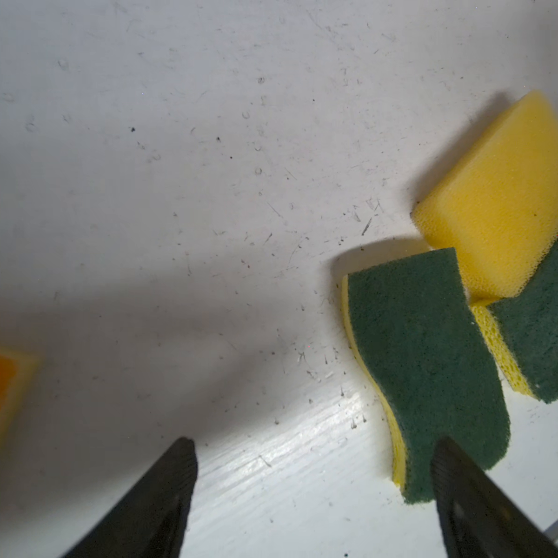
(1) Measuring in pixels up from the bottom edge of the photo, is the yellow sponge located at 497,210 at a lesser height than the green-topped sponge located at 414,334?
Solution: No.
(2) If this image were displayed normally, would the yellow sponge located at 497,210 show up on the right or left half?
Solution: Right.
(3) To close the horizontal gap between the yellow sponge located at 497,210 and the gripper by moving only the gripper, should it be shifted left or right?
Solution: Right.
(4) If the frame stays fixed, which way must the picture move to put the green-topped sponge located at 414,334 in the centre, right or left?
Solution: Left.
